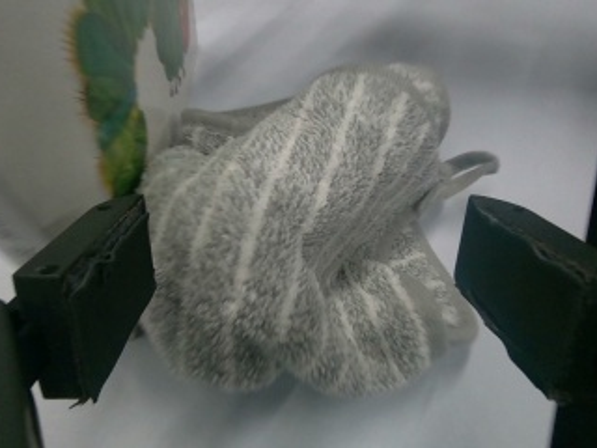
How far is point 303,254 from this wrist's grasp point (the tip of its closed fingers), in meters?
0.009

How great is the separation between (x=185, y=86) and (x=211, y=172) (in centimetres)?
11.8

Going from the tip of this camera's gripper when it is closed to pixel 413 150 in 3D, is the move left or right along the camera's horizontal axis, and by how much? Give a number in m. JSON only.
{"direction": "right", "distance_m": 0.032}

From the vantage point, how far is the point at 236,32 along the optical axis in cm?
25.5

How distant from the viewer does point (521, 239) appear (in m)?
0.085

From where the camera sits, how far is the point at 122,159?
0.401 ft

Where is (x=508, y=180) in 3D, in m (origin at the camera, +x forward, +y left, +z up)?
(0.218, -0.110, 0.023)

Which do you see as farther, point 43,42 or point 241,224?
point 241,224

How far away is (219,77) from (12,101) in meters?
0.166

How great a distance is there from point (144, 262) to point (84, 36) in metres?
0.060

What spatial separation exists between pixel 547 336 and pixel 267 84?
19.7 cm

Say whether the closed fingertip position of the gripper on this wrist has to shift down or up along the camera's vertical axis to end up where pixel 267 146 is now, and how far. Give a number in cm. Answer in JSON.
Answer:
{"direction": "up", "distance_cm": 2.5}

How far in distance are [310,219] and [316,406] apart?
76mm

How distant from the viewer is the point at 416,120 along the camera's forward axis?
13.1 cm

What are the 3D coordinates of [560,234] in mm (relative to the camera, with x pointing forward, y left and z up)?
(85, -54, -2)

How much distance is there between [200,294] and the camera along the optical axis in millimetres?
113

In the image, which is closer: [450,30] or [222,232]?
[222,232]

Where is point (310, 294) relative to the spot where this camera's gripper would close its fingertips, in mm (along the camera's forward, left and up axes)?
(5, 1, -18)

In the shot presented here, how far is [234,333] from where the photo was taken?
112mm

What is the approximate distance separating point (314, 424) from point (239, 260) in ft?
0.244

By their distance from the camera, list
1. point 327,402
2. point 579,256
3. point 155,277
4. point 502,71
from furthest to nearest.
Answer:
1. point 502,71
2. point 327,402
3. point 155,277
4. point 579,256

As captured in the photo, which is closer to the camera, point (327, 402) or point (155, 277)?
point (155, 277)

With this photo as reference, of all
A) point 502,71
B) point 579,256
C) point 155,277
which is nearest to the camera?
point 579,256

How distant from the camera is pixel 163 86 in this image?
16.7cm

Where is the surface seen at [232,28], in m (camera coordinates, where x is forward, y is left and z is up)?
(0.257, 0.043, 0.125)

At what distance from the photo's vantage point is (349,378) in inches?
5.09

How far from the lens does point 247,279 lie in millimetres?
111
